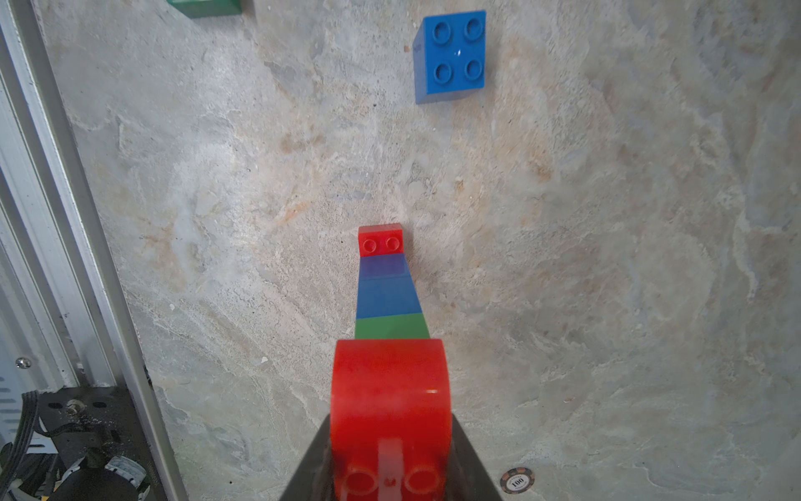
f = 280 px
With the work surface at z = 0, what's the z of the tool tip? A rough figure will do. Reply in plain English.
The tool tip's height over the work surface is 0.14m.
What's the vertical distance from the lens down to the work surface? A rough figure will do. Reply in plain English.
The lens's height over the work surface is 0.21m.
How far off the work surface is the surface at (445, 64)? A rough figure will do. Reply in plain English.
The surface at (445, 64) is 0.04m above the work surface.
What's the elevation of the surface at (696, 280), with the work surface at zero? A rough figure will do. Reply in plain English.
The surface at (696, 280) is 0.00m above the work surface.
